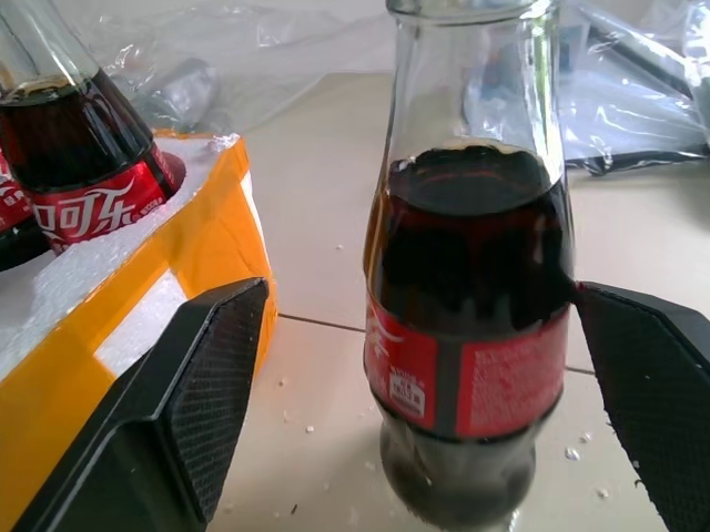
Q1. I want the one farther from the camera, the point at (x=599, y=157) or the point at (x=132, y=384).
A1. the point at (x=599, y=157)

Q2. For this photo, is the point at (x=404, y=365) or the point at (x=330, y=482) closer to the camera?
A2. the point at (x=404, y=365)

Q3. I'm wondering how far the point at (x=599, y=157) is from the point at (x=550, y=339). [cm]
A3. around 26.3 cm

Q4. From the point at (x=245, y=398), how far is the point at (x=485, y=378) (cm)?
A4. around 5.0 cm

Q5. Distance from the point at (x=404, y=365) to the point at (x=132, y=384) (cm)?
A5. around 5.8 cm

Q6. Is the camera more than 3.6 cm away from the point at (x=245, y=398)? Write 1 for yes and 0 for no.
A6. 1

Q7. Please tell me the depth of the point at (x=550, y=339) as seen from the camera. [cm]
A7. around 9.5 cm

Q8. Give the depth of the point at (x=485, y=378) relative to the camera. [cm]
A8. around 9.4 cm

